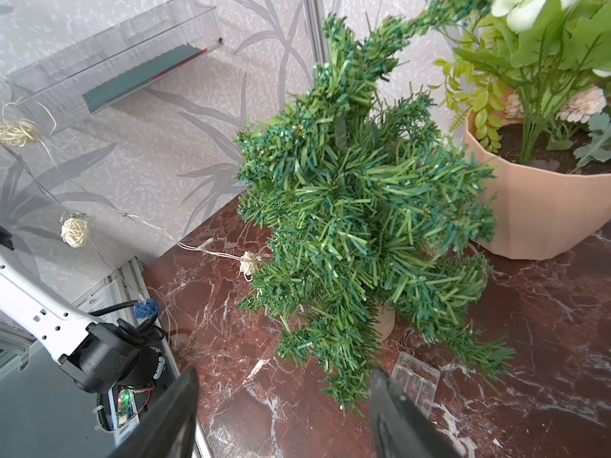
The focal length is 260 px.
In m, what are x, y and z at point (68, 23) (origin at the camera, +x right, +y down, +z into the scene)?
(-0.407, -0.330, 0.405)

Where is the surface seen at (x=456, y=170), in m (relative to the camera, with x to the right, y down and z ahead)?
(0.099, -0.037, 0.182)

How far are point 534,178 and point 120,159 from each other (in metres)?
0.71

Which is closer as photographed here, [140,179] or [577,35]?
[577,35]

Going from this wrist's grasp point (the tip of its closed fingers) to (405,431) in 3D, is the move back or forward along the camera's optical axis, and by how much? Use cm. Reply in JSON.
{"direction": "back", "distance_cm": 2.4}

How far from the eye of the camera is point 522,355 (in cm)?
36.4

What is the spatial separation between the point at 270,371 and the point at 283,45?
721 millimetres

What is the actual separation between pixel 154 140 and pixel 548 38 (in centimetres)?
66.3

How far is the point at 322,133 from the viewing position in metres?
0.16

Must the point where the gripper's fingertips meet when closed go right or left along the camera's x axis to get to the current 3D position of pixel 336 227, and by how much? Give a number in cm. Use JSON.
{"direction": "right", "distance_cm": 2.8}

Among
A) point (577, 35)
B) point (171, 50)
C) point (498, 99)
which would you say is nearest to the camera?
point (577, 35)

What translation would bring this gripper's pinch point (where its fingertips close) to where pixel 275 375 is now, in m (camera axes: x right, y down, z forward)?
(-0.042, 0.167, 0.312)

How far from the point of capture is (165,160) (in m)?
0.61

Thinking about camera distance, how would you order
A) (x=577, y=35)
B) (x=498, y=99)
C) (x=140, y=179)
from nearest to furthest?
1. (x=577, y=35)
2. (x=498, y=99)
3. (x=140, y=179)

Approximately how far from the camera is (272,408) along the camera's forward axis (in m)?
0.38

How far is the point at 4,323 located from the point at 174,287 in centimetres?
39.3

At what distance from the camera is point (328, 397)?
1.231ft

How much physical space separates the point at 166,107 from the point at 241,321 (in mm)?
472

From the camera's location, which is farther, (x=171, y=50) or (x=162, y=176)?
(x=162, y=176)

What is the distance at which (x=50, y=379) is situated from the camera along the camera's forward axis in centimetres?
48.2

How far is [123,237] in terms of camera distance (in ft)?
2.02

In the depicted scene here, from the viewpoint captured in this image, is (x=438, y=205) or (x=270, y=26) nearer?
(x=438, y=205)

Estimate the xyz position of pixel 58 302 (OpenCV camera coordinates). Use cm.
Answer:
(-34.8, 9.6, 32.8)

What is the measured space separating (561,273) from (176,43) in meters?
0.78

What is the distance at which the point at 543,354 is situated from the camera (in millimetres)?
360

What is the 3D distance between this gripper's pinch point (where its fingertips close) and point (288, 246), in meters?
0.12

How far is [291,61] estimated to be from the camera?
71.7cm
